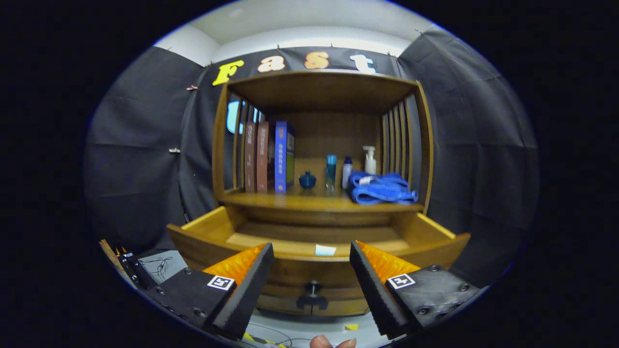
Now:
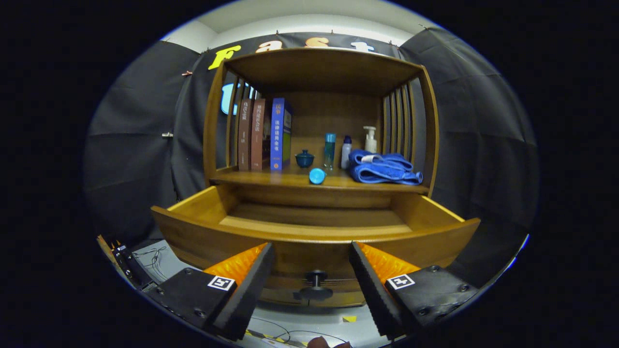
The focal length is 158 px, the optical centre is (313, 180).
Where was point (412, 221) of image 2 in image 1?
[409, 236]
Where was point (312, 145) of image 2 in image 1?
[314, 166]
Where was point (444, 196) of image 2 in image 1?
[443, 209]
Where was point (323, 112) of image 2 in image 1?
[324, 133]
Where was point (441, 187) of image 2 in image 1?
[441, 199]
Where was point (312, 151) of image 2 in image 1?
[314, 172]
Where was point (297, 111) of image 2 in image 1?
[299, 132]
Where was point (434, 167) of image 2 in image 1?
[430, 186]
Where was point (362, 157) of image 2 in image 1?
[360, 180]
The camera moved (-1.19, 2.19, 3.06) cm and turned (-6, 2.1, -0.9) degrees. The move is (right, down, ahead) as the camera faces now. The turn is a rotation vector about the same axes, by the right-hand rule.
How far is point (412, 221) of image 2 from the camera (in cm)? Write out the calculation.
In image 1: (409, 236)
Lens distortion: too large to triangulate
Depth ≈ 32.6 cm
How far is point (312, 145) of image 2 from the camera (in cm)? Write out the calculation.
In image 1: (314, 166)
Lens distortion: small
With the camera's turn undone = (314, 166) rotated by (6, -2.1, 0.9) degrees = (309, 149)
Parallax in y = 149 − 145 = 4 px, too small to triangulate
Depth ≈ 63.6 cm
